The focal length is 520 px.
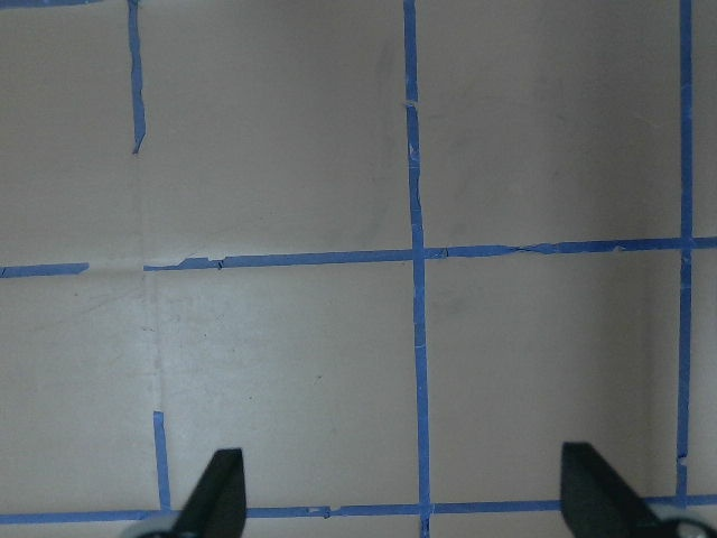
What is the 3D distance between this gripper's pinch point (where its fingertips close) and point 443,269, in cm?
32.3

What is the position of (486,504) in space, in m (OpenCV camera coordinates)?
(0.118, 0.220, 0.487)

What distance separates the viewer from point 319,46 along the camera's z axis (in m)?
0.46

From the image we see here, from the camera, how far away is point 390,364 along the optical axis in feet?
1.57

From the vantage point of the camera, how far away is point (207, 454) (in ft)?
1.61

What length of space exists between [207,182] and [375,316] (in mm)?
195

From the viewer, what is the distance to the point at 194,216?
47.4 cm

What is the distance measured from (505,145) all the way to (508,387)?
219mm

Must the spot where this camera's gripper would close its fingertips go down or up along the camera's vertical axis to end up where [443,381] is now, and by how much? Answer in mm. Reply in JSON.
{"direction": "down", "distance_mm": 46}

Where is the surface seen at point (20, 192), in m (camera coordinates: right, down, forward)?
(-0.312, -0.071, 0.476)

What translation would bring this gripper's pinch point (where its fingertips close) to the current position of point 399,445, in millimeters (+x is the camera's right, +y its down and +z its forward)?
(24, 106, 325)

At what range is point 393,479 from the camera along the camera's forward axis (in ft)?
1.60

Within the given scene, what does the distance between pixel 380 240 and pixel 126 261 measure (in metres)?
0.23

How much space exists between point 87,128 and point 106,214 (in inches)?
3.11

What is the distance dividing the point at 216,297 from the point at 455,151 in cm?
25.3

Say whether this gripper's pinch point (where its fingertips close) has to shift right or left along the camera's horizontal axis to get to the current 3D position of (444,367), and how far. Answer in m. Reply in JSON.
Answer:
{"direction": "right", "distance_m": 0.065}

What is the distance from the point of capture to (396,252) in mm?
471

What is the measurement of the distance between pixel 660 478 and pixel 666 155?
0.29m

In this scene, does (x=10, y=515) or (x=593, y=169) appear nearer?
(x=593, y=169)

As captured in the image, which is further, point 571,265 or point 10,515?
point 10,515

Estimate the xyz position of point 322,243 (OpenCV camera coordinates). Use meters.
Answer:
(-0.035, -0.023, 0.472)

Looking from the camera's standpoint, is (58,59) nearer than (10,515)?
Yes

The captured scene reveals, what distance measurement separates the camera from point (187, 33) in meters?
0.46

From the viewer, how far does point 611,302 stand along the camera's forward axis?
469 millimetres

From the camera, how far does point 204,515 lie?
0.367 ft
